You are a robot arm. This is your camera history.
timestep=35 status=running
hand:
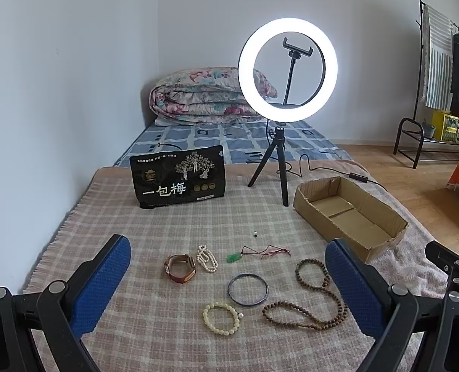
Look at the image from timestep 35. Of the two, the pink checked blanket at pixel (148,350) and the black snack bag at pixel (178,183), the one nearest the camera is the pink checked blanket.
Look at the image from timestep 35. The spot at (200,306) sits 350 millimeters from the camera.
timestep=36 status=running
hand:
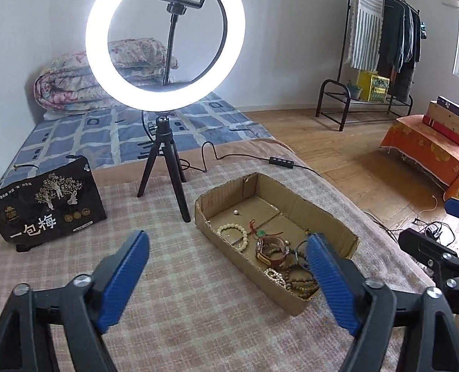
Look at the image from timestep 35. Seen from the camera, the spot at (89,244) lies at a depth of 446 millimeters.
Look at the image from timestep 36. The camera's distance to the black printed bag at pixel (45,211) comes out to 338 millimeters.
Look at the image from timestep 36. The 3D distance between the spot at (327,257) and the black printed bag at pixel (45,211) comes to 454 millimeters.
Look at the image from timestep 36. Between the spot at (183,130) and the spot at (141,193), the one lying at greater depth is the spot at (183,130).
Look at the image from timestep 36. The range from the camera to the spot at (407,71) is 1692 millimeters.
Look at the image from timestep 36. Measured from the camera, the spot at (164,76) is 336 millimeters away.
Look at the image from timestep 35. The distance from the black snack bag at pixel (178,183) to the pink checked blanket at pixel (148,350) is 404 millimeters.
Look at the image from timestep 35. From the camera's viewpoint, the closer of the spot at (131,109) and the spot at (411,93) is the spot at (131,109).
